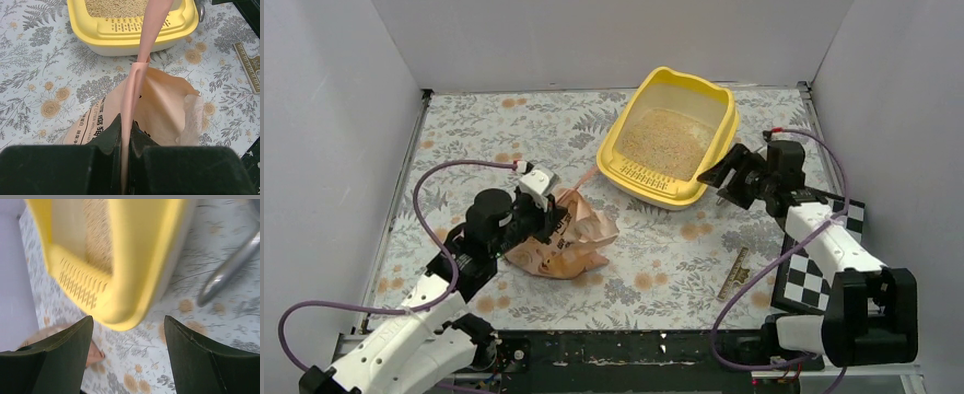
range to the grey metal scoop handle @ 227,272 from gripper tips - 12.4 cm.
